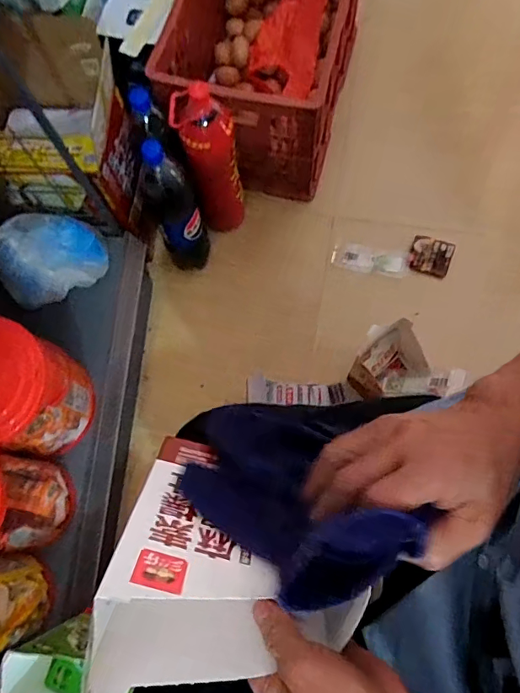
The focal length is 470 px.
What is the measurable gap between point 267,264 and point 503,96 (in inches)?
33.74

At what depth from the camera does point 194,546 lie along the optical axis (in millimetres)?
265

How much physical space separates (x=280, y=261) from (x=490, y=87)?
80.9 centimetres

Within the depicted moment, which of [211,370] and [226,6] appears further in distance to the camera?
[226,6]

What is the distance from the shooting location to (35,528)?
0.620m

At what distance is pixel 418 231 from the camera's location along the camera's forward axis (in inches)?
39.65

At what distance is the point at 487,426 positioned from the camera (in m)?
0.271

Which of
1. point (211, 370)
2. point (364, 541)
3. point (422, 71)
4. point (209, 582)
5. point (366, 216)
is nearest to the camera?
point (364, 541)

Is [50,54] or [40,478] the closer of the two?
[40,478]

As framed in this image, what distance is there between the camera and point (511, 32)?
1251mm

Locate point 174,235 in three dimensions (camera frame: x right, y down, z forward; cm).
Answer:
(-15.2, -19.2, 88.1)

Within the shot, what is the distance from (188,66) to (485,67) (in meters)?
0.817

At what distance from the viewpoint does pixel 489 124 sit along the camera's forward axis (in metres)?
1.152

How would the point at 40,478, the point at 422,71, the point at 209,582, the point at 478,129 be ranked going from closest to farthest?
1. the point at 209,582
2. the point at 40,478
3. the point at 478,129
4. the point at 422,71

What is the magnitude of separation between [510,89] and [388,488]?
1439 millimetres

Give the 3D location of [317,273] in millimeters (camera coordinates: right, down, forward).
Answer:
(121, -148, 1017)

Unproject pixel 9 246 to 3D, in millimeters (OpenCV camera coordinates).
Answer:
(-387, -149, 770)

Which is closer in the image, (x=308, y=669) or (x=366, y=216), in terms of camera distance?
(x=308, y=669)

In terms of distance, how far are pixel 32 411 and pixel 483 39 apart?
1.360 m

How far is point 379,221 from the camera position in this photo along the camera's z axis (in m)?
1.043

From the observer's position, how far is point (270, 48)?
103.3 cm

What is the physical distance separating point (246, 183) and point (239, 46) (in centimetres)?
28.3

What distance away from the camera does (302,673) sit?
251 mm
